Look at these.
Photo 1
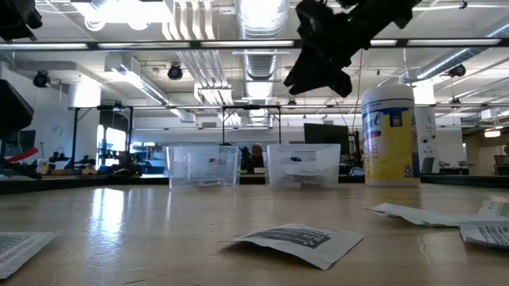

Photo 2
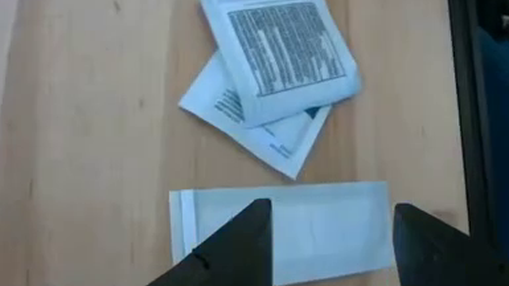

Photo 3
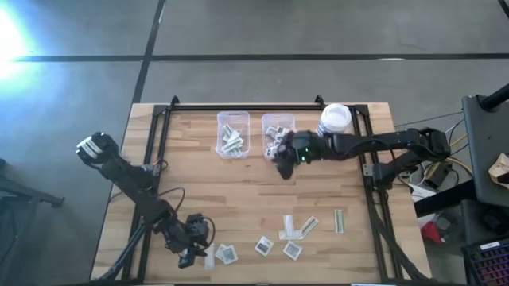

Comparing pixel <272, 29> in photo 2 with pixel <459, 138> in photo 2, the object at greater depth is pixel <459, 138> in photo 2.
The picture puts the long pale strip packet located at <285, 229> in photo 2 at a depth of 156 millimeters.
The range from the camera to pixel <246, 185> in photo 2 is 155 millimeters.
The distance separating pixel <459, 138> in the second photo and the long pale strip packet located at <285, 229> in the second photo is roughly 105 millimeters.
